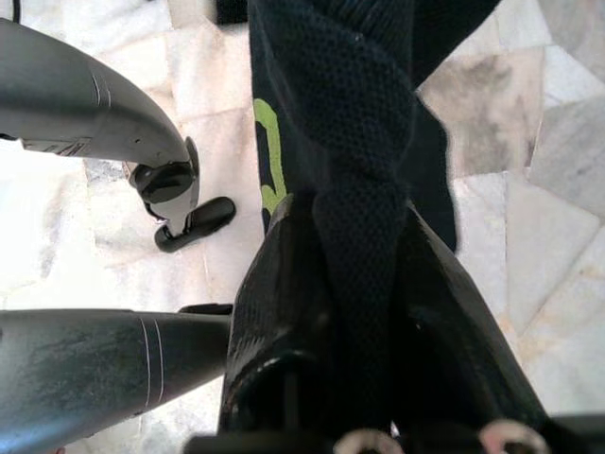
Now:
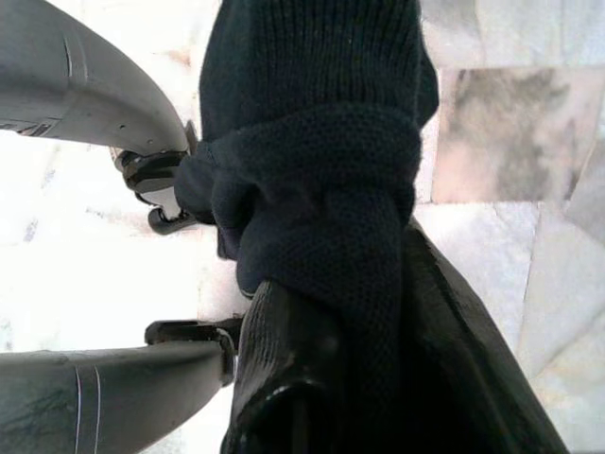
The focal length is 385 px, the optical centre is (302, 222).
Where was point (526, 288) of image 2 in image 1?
[505, 249]
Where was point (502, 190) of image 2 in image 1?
[469, 166]
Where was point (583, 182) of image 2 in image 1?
[539, 148]
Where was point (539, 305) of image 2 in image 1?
[519, 263]
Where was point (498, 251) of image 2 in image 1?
[475, 220]
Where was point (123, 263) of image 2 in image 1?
[136, 284]
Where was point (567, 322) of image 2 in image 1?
[547, 273]
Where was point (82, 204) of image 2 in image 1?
[91, 236]
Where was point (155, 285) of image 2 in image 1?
[169, 299]
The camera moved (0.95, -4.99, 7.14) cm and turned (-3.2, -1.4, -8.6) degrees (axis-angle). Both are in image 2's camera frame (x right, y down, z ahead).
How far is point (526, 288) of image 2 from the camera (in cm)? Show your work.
Same point in image 1: (505, 249)
Lens distortion: small
Corrected for the turn = (505, 249) rotated by (3.2, 1.4, 8.6) degrees = (511, 259)
Disparity in y = 259 - 288 = -29 px
Pixels from centre = 259 - 222 = 37 px
Depth = (focal length × move down - pixels from centre × move ahead) / disparity = (385 × (-4.99) - 37 × 7.14) / (-29) = (-1921.15 - 264.18) / (-29) = -2185.33 / (-29) = 75.4 cm
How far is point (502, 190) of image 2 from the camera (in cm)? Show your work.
Same point in image 1: (469, 166)
Lens distortion: small
Corrected for the turn = (469, 166) rotated by (3.2, 1.4, 8.6) degrees = (490, 170)
Disparity in y = 170 - 190 = -20 px
Pixels from centre = 170 - 222 = -52 px
Depth = (focal length × move down - pixels from centre × move ahead) / disparity = (385 × (-4.99) - (-52) × 7.14) / (-20) = (-1921.15 - (-371.28)) / (-20) = -1549.87 / (-20) = 77.5 cm
